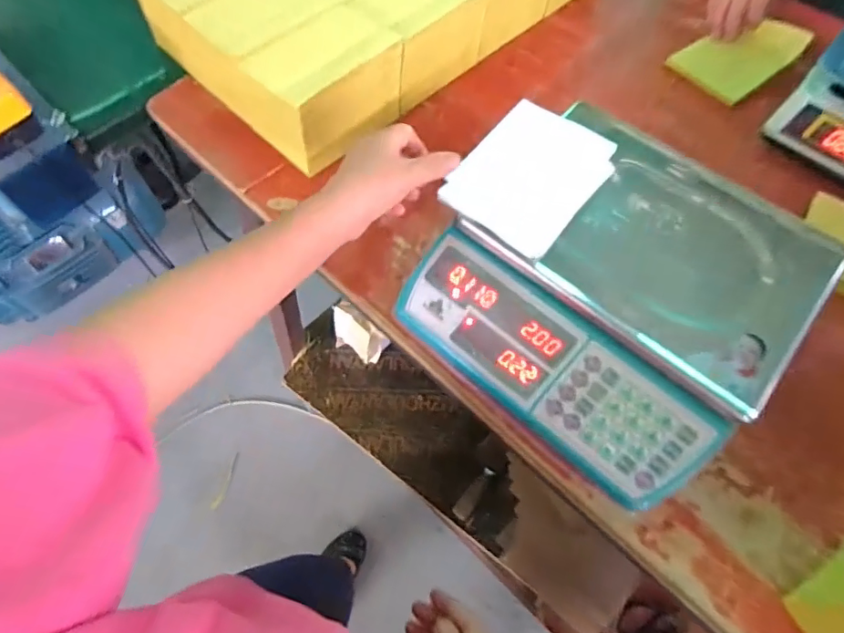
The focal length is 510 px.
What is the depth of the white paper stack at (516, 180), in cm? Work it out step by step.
Endpoints: (578, 123), (486, 231)
Physical size: about 14.0 cm
Apparent size = sqrt((578 - 486)^2 + (231 - 123)^2) = 142 px
Depth = focal length * physical size / apparent size = 510 * 14.0 / 142 = 50.3 cm
